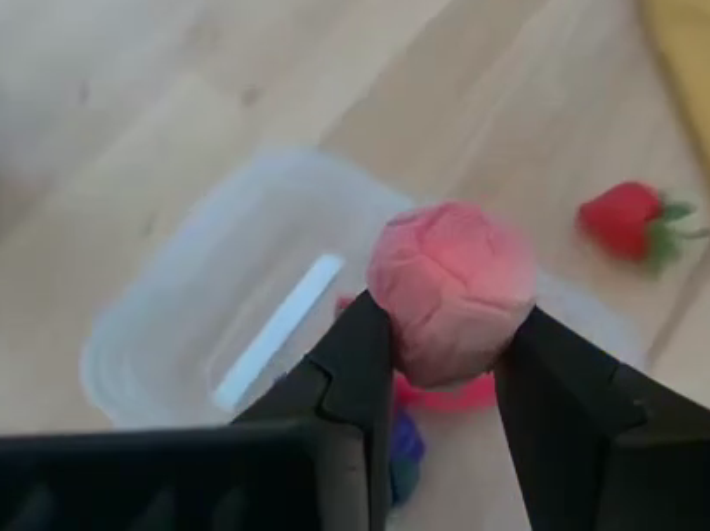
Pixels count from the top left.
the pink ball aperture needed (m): 0.025
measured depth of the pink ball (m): 0.087
